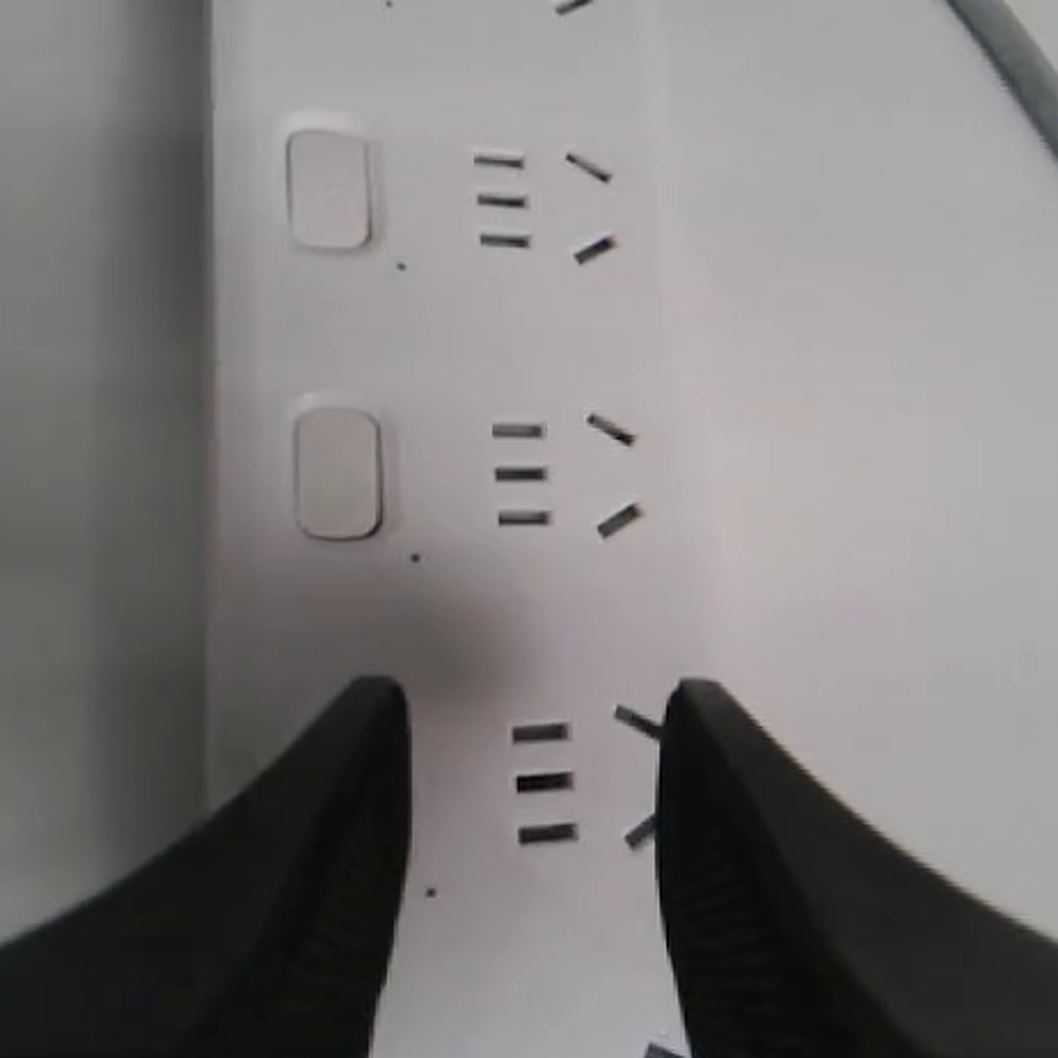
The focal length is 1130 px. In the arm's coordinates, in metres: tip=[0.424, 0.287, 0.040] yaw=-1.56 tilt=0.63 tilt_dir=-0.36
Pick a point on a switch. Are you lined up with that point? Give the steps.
Switch: pixel (328, 172)
Going straight down, the gripper lands at: (473, 808)
Gap right in the picture ≈ -0.023 m
Gap up in the picture ≈ 0.087 m
Picture right, in the arm's axes = (cos(yaw), sin(yaw)) = (cos(-1.56), sin(-1.56)) = (0.011, -1.000)
Picture up, in the arm's axes = (-sin(yaw), cos(yaw)) = (1.000, 0.011)
Move = gap right × picture right + gap up × picture up = -0.023 × (0.011, -1.000) + 0.087 × (1.000, 0.011) = (0.087, 0.024) m
Target = tip + move = (0.424, 0.287) + (0.087, 0.024) = (0.511, 0.311) m
Distance to move = √(0.087² + 0.024²) = 0.090 m
Lined up (within 0.02 m)? 0.090 ≥ 0.02, so no
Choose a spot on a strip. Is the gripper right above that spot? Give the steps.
Strip: pixel (1011, 46)
Going straight down, the gripper lands at: (473, 808)
Gap right in the picture ≈ 0.121 m
Gap up in the picture ≈ 0.157 m
Picture right, in the arm's axes = (cos(yaw), sin(yaw)) = (cos(-1.56), sin(-1.56)) = (0.011, -1.000)
Picture up, in the arm's axes = (-sin(yaw), cos(yaw)) = (1.000, 0.011)
Move = gap right × picture right + gap up × picture up = 0.121 × (0.011, -1.000) + 0.157 × (1.000, 0.011) = (0.158, -0.119) m
Target = tip + move = (0.424, 0.287) + (0.158, -0.119) = (0.582, 0.168) m
Distance to move = √(0.158² + (-0.119)²) = 0.198 m
Lined up (within 0.02 m)? 0.198 ≥ 0.02, so no
